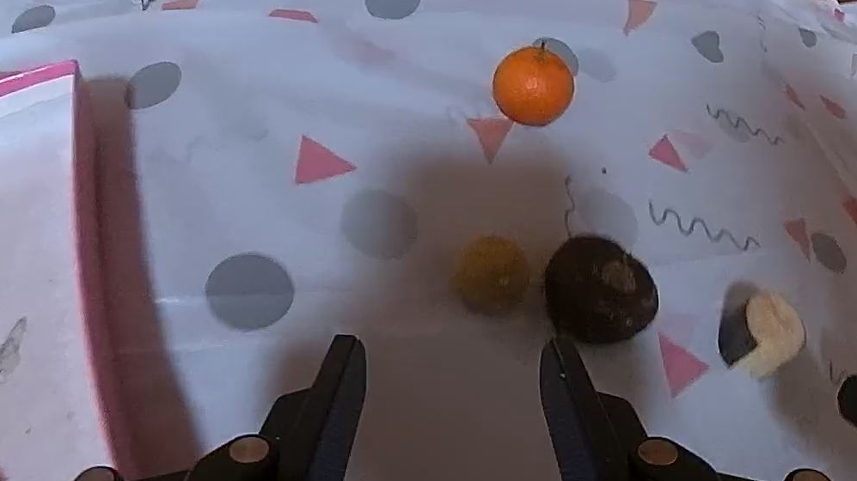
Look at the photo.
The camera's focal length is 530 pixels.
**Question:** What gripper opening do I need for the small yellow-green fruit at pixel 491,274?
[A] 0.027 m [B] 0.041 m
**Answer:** A

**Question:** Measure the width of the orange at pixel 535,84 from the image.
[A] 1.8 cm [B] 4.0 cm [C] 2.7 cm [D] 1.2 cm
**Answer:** B

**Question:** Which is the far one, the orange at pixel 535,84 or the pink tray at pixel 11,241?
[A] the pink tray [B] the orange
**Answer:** B

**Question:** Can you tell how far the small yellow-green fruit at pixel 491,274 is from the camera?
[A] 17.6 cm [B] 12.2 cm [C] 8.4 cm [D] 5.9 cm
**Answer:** A

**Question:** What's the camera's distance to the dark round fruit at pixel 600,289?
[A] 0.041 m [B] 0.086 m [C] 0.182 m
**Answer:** C

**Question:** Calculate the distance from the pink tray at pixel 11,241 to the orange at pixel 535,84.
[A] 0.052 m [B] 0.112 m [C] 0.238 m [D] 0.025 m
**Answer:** C

